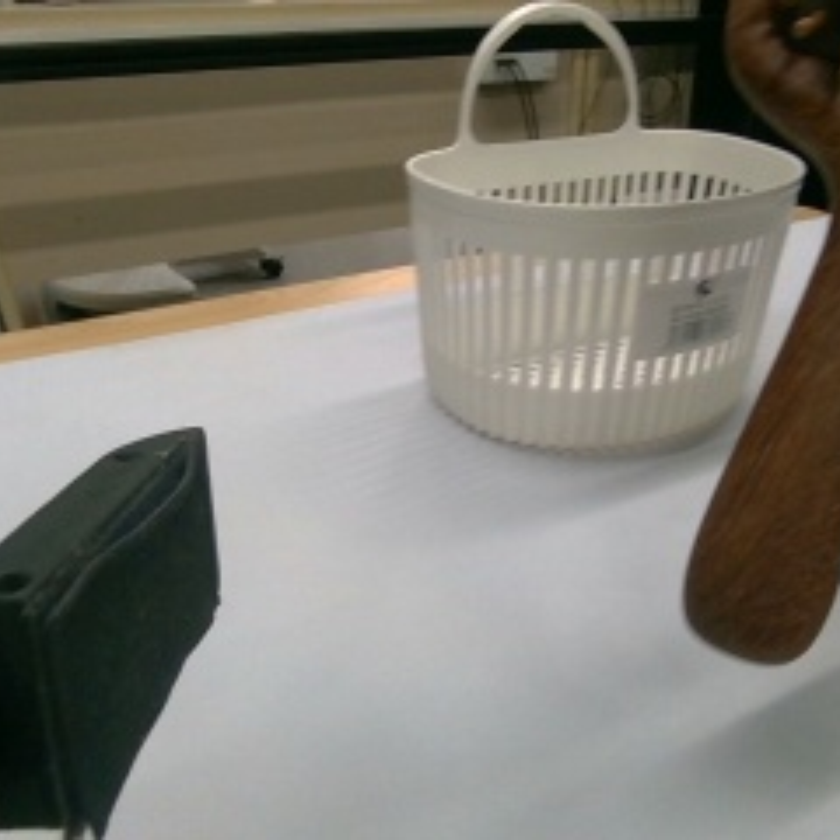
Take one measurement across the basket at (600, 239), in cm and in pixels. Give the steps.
Actual span ≈ 14.1 cm
Edges: (411, 187), (769, 285)
Span in the image = √((769 - 411)² + (285 - 187)²) = 371 px
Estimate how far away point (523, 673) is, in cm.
21.0
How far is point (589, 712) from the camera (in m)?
0.199
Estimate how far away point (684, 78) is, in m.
1.609
